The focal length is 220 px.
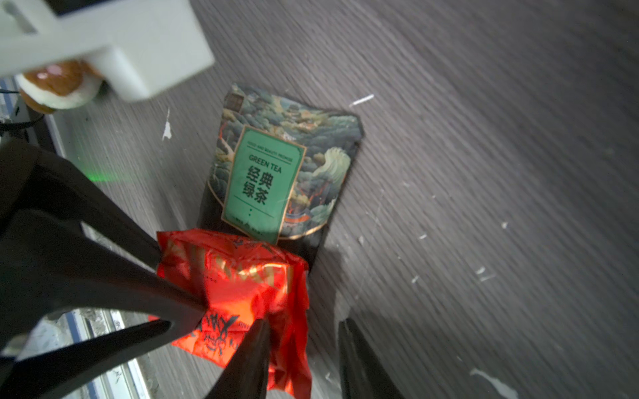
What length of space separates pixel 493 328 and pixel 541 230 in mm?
34

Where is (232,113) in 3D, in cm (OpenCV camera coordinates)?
(-3.8, -4.0, 11.0)

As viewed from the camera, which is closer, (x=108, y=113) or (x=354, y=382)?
(x=354, y=382)

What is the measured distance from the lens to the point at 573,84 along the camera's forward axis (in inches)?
2.69

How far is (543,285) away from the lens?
0.071m

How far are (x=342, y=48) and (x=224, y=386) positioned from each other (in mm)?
121

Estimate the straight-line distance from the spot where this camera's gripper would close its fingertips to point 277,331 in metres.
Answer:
0.015

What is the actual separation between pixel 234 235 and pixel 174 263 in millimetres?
31

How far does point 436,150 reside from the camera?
8.3cm

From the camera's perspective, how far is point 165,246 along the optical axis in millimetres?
111

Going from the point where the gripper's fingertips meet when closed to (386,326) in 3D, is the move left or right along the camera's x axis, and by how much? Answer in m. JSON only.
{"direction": "right", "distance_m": 0.030}

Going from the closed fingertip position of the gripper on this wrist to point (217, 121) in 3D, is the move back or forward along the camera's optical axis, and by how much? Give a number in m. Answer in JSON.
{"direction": "forward", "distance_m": 0.031}

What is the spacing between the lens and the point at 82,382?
0.081 m

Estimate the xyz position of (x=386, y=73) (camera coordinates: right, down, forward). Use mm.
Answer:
(31, -48, 90)

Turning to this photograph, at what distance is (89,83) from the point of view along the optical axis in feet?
0.519

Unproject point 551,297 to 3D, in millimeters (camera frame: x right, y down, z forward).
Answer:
(76, 28, 70)

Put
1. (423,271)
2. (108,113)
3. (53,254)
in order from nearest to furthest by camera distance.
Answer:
(53,254)
(423,271)
(108,113)

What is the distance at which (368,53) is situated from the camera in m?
0.093

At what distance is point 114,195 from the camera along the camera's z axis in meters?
0.166

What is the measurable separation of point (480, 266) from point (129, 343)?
0.451ft

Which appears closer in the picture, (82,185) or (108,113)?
(82,185)

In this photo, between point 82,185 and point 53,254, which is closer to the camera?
point 53,254

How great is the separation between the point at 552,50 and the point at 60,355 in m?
0.193

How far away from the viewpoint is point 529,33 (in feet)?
0.238

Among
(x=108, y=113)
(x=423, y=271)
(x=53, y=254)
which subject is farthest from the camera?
(x=108, y=113)

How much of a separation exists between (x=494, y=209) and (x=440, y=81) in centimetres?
4.7

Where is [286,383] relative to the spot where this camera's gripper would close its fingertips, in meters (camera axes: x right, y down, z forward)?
(-0.010, 0.018, -0.005)
